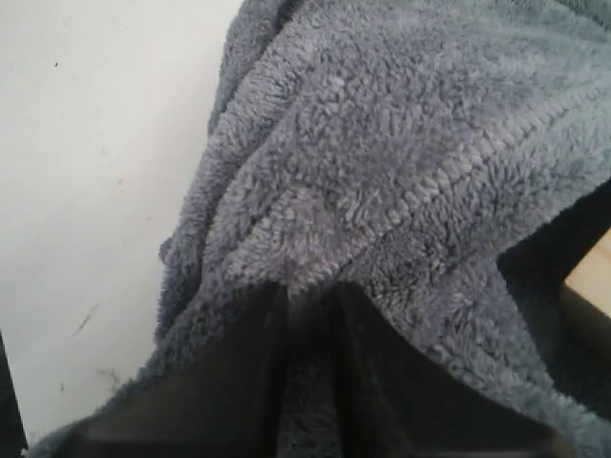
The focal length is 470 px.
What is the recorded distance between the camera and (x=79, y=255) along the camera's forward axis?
0.979ft

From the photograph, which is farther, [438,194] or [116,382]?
[116,382]

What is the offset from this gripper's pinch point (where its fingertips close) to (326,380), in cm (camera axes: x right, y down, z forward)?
(0.4, 1.0, 0.0)

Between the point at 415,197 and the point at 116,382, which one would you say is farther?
the point at 116,382

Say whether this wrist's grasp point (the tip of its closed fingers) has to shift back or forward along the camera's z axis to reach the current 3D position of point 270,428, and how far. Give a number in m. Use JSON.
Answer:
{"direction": "back", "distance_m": 0.034}

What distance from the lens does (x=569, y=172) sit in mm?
117

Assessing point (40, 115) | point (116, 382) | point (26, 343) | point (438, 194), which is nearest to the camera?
point (438, 194)

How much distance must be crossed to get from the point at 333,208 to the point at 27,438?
0.820 ft

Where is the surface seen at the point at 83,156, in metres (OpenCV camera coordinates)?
(-0.155, -0.037, 0.332)

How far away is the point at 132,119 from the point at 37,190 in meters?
0.089

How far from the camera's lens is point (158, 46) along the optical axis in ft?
1.117

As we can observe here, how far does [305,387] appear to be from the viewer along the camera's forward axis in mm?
120

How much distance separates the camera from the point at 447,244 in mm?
119

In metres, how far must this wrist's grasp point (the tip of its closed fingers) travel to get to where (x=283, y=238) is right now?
0.027

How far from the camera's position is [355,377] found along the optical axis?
82 mm

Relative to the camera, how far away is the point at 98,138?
331 millimetres

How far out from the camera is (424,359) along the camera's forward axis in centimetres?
8.1

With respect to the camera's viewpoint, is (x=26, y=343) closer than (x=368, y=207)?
No

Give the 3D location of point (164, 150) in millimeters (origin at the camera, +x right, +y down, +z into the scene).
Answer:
(-89, -38, 300)

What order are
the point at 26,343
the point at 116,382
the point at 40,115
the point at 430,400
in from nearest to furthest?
the point at 430,400, the point at 116,382, the point at 26,343, the point at 40,115

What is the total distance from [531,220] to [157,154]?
24.0 centimetres

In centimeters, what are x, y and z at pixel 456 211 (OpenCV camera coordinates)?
(3.8, 0.0, 11.8)

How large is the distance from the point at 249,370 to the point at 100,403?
218mm

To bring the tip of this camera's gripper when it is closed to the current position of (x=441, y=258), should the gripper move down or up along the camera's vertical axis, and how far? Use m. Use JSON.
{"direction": "up", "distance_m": 0.021}

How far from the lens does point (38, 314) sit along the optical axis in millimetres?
295

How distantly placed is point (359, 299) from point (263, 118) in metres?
0.069

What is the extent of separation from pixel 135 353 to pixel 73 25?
293 mm
